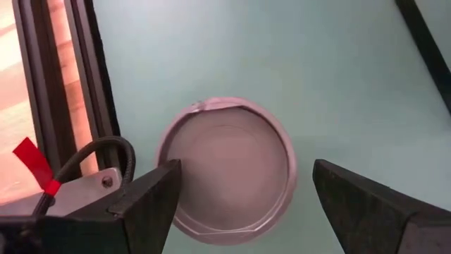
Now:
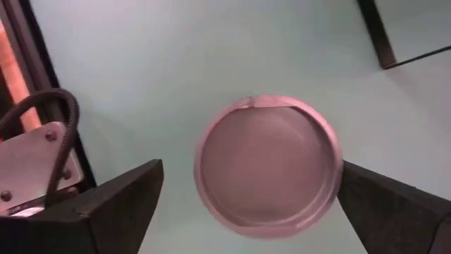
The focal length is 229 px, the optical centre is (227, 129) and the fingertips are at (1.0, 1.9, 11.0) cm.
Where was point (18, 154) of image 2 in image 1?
[75, 197]
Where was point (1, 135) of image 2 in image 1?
[60, 179]
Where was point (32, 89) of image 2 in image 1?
[95, 136]
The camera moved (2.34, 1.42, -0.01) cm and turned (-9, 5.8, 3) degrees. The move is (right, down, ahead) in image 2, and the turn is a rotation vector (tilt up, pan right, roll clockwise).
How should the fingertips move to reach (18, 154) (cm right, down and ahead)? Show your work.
Match in image 1: (75, 197)
Lens distortion: small
With the camera's turn undone = (75, 197) rotated by (9, -5.8, -3) degrees = (49, 172)
Shift in x = 49 - 18 = 31 px
Pixels from centre = 49 - 227 = -178 px
Depth = (focal length · move right - pixels from centre · move ahead) / shift = (229 · 2.34 - (-178) · (-0.01)) / 31 = (535.86 - 1.78) / 31 = 534.08 / 31 = 17.2 cm
Right of the camera ≈ -15.9 cm
Down from the camera ≈ 1.9 cm
From the fingertips = (right, down, depth) - fingertips = (-15.9, 1.9, 17.2) - (1.0, 1.9, 11.0) = (-16.9, 0.0, 6.2) cm
Between the fingers? no
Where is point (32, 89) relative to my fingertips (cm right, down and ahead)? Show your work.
Match in image 1: (95, 136)
Lens distortion: small
With the camera's turn undone = (95, 136) rotated by (9, -5.8, -3) degrees = (61, 107)
Shift in x = 61 - 32 = 29 px
Pixels from centre = 61 - 227 = -166 px
Depth = (focal length · move right - pixels from centre · move ahead) / shift = (229 · 2.34 - (-166) · (-0.01)) / 29 = (535.86 - 1.66) / 29 = 534.2 / 29 = 18.4 cm
Right of the camera ≈ -15.9 cm
Down from the camera ≈ -3.2 cm
From the fingertips = (right, down, depth) - fingertips = (-15.9, -3.2, 18.4) - (1.0, 1.9, 11.0) = (-16.9, -5.1, 7.4) cm
Between the fingers? no
